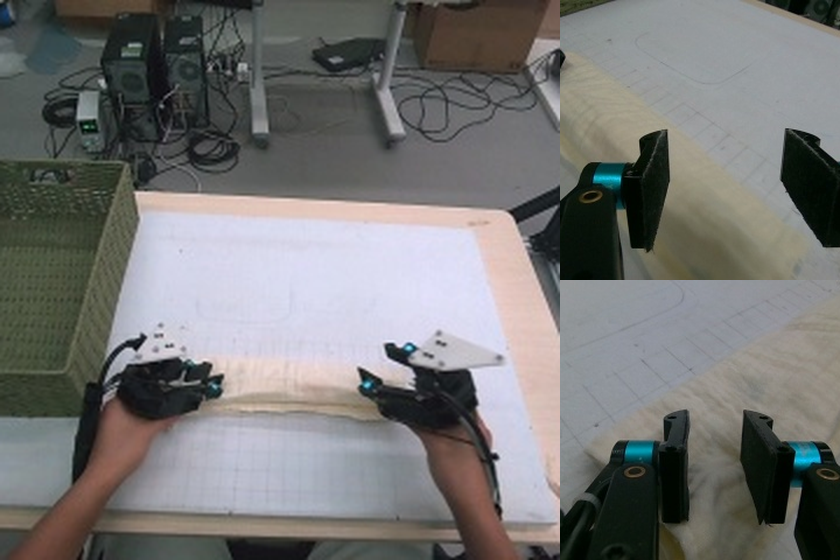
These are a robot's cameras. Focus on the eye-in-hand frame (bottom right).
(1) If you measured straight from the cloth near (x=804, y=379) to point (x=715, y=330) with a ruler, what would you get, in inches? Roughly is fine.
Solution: About 3 inches apart.
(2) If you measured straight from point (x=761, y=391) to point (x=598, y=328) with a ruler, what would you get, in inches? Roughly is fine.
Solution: About 5 inches apart.
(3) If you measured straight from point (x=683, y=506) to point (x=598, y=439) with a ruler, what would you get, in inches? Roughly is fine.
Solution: About 2 inches apart.
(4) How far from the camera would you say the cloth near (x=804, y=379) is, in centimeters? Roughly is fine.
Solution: Roughly 14 centimeters from the viewpoint.
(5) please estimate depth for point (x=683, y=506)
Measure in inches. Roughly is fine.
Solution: About 3 inches from the camera.
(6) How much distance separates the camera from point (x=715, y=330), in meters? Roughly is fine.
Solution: It's 0.19 meters away.
